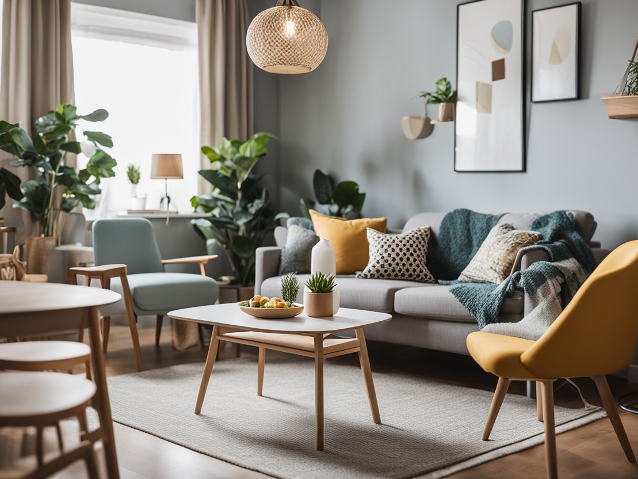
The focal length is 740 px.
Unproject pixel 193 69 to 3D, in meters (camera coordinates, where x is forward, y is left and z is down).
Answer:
(6.06, 1.03, -1.39)

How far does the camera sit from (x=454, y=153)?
16.7 ft

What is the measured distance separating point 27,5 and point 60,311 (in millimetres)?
3653

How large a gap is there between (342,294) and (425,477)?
186cm

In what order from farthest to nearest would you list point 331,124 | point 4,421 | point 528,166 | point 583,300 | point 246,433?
point 331,124 → point 528,166 → point 246,433 → point 583,300 → point 4,421

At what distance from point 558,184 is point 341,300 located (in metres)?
1.50

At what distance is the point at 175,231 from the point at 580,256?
127 inches

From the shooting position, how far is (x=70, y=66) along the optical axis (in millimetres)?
5199

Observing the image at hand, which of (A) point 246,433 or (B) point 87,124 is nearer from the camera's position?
(A) point 246,433

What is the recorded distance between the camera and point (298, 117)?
20.6 feet

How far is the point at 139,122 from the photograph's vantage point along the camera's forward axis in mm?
5774

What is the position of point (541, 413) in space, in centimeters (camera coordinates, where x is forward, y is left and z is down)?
(319, -95, 74)

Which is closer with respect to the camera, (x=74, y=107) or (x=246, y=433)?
(x=246, y=433)

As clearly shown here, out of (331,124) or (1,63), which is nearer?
(1,63)

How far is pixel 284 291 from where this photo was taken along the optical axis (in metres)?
3.28

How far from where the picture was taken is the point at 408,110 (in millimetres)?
5359

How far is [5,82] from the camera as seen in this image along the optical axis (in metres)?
4.89

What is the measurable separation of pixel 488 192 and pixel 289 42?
6.34 feet

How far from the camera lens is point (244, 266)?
18.6ft

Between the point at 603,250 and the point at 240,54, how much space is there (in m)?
3.48

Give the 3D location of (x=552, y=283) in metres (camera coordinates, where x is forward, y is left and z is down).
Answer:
(3.56, -1.12, 0.21)

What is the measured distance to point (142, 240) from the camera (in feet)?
15.7

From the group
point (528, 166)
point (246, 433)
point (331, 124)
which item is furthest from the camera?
point (331, 124)
